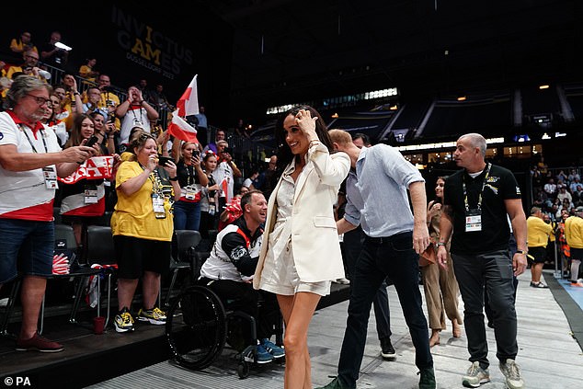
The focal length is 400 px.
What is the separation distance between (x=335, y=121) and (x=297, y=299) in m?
21.6

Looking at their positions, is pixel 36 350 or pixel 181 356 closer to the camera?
pixel 36 350

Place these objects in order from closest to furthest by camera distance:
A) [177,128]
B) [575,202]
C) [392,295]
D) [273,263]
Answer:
[273,263] → [177,128] → [392,295] → [575,202]

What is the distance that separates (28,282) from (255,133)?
19.9m

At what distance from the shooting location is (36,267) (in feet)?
7.81

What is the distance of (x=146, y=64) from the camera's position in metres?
8.93

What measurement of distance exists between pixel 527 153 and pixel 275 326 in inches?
759

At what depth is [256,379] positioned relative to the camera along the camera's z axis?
2625 mm

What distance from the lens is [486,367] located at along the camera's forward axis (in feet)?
8.50

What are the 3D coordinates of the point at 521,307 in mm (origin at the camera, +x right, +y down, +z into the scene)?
(3228, 1585, 5543)

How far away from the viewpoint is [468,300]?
268 cm

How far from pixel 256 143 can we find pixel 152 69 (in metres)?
4.30

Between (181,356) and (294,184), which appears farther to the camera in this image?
(181,356)

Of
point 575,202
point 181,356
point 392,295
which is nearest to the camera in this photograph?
point 181,356

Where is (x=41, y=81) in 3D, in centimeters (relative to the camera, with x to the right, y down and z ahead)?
(-152, -69, 241)

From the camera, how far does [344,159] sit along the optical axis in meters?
1.84

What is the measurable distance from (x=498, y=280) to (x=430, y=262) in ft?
3.32

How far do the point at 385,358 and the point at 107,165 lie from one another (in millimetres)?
2732

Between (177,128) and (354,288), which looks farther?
(177,128)

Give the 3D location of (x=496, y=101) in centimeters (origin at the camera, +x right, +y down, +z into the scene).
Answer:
(1043, -474, 2017)

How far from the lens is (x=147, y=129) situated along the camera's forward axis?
641 cm

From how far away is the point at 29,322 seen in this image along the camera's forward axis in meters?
2.36

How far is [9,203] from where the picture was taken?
2240 mm
